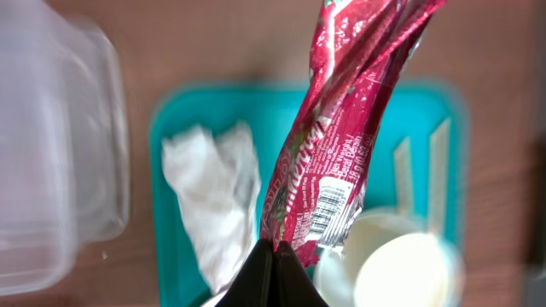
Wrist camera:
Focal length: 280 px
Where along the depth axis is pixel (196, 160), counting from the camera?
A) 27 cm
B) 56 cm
A) 27 cm
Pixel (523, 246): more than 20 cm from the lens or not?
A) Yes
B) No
A) Yes
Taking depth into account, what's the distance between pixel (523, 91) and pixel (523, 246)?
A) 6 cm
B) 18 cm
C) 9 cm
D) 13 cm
B) 18 cm
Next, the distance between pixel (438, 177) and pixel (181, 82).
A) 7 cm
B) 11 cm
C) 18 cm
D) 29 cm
D) 29 cm
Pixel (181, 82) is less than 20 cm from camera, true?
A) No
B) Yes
A) No
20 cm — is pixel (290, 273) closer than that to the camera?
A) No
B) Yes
B) Yes
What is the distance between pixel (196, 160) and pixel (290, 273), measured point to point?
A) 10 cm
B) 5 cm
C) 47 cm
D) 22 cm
D) 22 cm
